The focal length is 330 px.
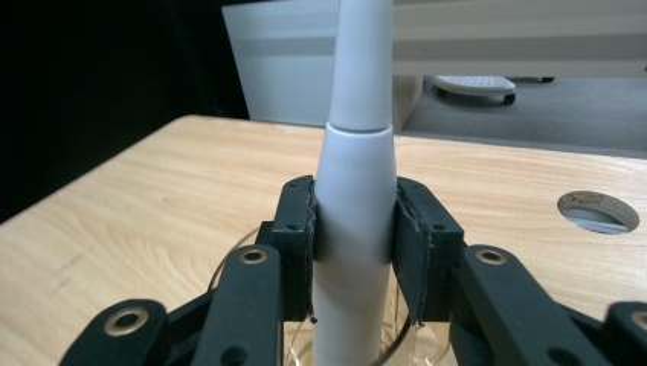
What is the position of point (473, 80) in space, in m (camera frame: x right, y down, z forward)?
(0.699, -0.479, 1.519)

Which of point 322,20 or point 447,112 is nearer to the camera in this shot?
point 322,20

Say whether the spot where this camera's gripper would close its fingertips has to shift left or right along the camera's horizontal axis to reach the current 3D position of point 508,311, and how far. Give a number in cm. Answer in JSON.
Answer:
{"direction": "right", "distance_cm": 2.2}

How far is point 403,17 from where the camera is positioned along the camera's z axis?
1.140 metres

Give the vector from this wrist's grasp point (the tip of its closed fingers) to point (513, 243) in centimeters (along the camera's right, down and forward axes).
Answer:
(13.1, 3.5, 12.9)

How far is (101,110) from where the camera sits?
1162mm

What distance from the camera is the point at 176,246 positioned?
29.5cm

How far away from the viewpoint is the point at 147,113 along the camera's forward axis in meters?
1.311

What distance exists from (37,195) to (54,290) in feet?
3.325

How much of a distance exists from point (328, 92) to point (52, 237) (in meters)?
1.199

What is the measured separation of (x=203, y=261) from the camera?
27.5cm

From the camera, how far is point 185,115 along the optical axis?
57.22 inches

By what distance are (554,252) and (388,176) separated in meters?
0.209

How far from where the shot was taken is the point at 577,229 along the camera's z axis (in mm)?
242

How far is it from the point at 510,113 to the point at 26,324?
1.640m

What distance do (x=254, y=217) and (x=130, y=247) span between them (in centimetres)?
11.6

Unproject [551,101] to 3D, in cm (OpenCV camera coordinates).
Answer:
(102.7, -37.0, 147.0)

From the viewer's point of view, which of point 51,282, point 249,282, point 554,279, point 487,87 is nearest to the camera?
point 249,282

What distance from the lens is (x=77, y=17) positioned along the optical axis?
105.8 centimetres

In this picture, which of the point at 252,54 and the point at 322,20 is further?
the point at 252,54

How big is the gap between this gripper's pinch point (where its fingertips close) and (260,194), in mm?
238

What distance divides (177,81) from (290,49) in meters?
0.496

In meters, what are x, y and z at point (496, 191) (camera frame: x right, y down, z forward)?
(0.153, 0.006, 0.288)

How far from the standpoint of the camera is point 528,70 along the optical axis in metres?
1.064

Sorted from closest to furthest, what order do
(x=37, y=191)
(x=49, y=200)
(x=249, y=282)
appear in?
(x=249, y=282), (x=49, y=200), (x=37, y=191)

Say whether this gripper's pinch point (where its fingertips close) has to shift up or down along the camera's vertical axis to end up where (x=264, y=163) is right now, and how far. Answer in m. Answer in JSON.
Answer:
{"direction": "up", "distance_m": 0.032}

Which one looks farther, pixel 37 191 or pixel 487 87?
pixel 487 87
